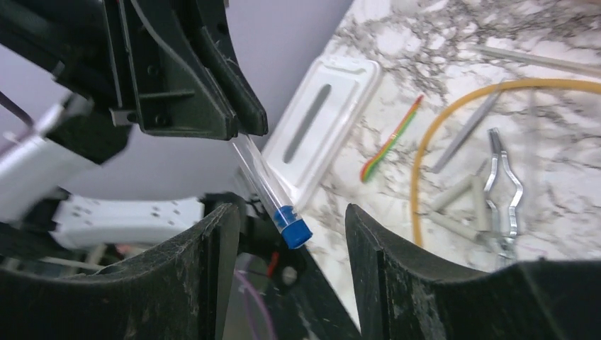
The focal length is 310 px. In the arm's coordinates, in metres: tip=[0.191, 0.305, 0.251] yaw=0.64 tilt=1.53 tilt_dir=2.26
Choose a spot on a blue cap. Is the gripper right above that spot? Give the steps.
Blue cap: at (297, 234)
Where the gripper would land: (291, 210)
Offset right in the image ≈ 0.004 m
Offset up in the image ≈ -0.014 m
Image right, in the arm's axes = (cos(yaw), sin(yaw)) = (cos(0.64), sin(0.64)) = (0.802, 0.597)
Image up, in the arm's axes = (-sin(yaw), cos(yaw)) = (-0.597, 0.802)
Move = offset right × image right + offset up × image up = 0.004 × (0.802, 0.597) + (-0.014) × (-0.597, 0.802) = (0.012, -0.009) m
Target = tip + move = (0.191, 0.305) + (0.012, -0.009) = (0.203, 0.296) m
Length of the move = √(0.012² + (-0.009)²) = 0.015 m
Lined up (within 0.02 m)? 0.015 < 0.02, so yes
